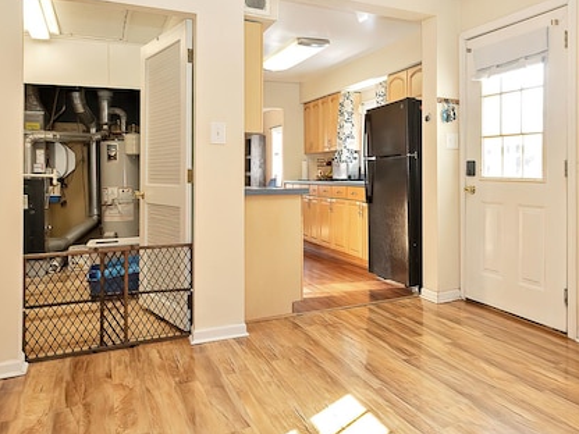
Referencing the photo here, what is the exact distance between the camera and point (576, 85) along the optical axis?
8.93 ft

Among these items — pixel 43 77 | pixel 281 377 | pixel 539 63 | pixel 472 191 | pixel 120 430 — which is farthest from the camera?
pixel 43 77

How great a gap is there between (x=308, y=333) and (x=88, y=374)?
48.8 inches

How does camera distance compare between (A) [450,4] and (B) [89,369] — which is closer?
(B) [89,369]

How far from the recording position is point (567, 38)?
2.77 meters

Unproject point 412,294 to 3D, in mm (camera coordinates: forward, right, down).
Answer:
(4078, 1049, 654)

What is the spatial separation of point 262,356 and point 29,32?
398 cm

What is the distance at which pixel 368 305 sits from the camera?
12.4 feet

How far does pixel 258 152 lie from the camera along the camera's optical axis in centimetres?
813

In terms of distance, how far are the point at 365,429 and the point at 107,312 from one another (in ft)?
7.27

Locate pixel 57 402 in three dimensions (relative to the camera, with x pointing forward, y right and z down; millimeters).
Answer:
(2346, -1009, 818)

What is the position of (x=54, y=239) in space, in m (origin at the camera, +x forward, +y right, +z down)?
(5.43, -2.39, 0.23)

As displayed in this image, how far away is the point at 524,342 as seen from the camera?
2798 millimetres

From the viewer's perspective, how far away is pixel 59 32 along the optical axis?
5.05 meters

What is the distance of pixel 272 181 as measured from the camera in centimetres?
809

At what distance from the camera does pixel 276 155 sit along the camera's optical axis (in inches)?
316

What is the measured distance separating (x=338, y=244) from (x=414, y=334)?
9.14 ft

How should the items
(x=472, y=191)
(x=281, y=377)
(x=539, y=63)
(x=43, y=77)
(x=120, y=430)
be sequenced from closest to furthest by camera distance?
(x=120, y=430), (x=281, y=377), (x=539, y=63), (x=472, y=191), (x=43, y=77)

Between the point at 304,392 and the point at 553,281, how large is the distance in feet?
5.84

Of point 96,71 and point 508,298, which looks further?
point 96,71

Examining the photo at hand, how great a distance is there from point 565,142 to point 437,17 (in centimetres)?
147

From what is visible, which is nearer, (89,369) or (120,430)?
(120,430)

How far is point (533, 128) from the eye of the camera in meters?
3.07
